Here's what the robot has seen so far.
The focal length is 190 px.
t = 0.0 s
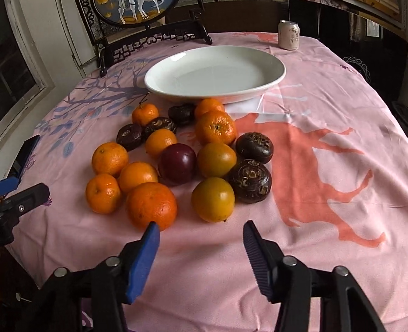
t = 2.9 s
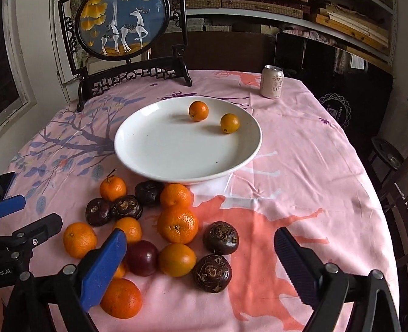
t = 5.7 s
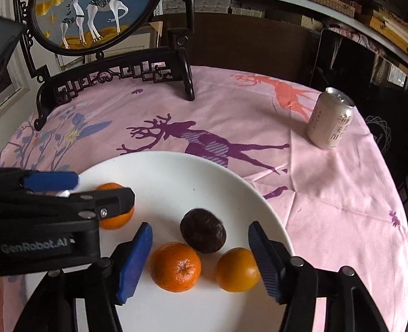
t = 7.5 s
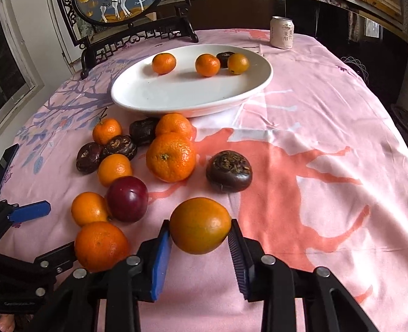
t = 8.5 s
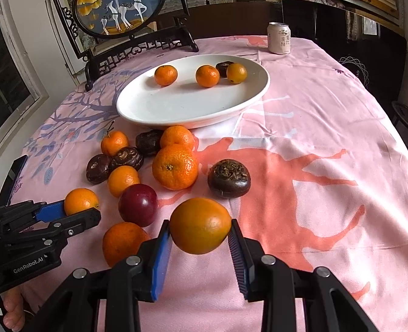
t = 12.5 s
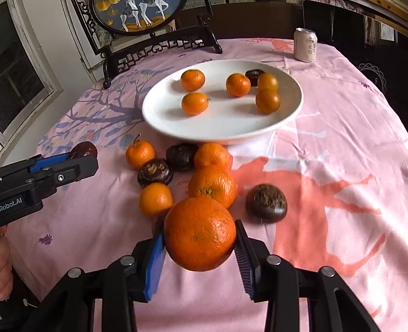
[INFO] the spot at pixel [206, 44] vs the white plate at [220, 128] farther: the spot at pixel [206, 44]
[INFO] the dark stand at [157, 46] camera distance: 52 cm
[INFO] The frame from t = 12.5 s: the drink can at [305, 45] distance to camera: 35 cm
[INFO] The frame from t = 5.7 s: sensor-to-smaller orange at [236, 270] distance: 12 cm
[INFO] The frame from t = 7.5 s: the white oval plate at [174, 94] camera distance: 27 cm
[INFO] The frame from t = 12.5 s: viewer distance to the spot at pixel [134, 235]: 18 cm
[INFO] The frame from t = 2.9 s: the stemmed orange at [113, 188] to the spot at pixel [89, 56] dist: 165 cm
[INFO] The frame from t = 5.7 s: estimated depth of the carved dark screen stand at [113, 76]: 35 cm
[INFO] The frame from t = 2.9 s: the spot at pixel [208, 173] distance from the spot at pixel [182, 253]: 13 cm
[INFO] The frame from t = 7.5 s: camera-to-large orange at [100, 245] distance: 11 cm
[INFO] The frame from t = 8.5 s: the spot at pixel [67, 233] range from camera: 12 cm
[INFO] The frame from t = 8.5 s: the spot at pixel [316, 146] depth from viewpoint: 20 cm
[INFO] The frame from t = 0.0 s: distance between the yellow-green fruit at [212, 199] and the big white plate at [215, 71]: 30 cm
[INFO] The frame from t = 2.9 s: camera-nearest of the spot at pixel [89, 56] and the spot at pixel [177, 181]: the spot at pixel [177, 181]
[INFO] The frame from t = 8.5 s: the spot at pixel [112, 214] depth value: 18 cm
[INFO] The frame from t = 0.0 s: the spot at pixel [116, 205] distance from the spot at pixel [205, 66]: 34 cm
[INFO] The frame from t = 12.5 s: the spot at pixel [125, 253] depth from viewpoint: 17 cm
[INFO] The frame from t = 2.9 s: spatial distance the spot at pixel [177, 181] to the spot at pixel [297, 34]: 130 cm
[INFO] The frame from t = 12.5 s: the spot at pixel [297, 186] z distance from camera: 18 cm
